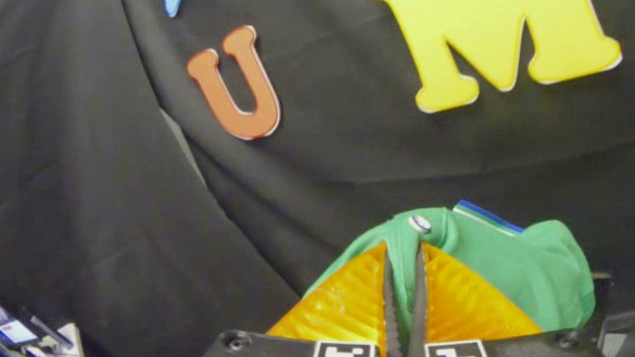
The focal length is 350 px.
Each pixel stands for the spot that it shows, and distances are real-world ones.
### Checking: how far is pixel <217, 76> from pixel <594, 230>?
Roughly 100.5 centimetres.

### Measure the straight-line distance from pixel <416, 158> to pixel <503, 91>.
Somewhere around 24.5 centimetres.

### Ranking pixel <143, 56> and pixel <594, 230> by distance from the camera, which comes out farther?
That's pixel <143, 56>.

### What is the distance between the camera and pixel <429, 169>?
68.8 centimetres, roughly.

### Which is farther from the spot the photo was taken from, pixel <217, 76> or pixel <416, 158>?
My answer is pixel <217, 76>.

